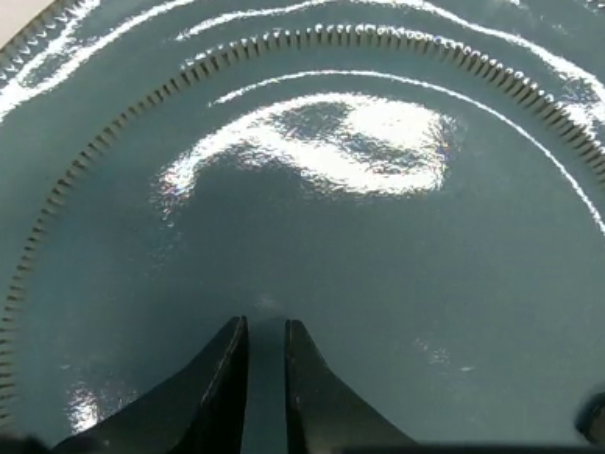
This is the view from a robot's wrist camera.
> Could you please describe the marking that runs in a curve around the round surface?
A ring of short brown dashes
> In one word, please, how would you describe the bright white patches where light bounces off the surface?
Glare
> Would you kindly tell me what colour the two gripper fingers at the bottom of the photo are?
Black
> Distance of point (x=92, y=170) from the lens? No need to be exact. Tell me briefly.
13 cm from the camera.
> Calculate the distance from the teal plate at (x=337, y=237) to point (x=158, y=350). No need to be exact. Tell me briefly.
Close to 5 cm.
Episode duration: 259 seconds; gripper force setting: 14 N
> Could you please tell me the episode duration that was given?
259 seconds
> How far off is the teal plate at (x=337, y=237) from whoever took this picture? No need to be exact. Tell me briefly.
Roughly 14 cm from the viewpoint.
